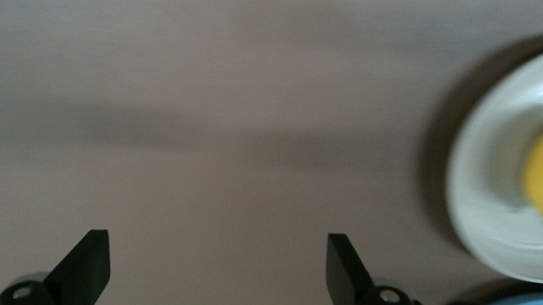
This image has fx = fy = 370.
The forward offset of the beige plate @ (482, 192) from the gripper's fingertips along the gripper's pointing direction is 121 mm.
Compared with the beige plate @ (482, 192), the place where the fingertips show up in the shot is lower.
